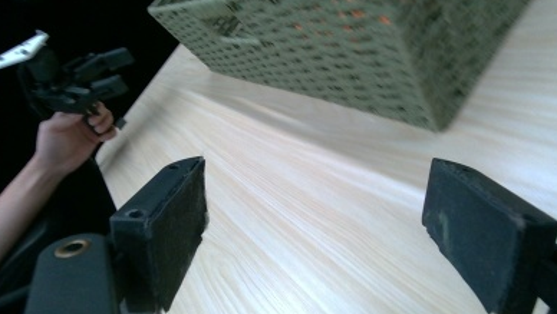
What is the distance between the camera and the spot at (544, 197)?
around 155 millimeters
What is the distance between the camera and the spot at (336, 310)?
around 193 millimeters
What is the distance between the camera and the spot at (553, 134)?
around 165 millimeters
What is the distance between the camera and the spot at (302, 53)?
around 238 millimeters
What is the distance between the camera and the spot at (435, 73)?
around 177 millimeters
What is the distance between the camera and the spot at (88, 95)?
around 433 millimeters
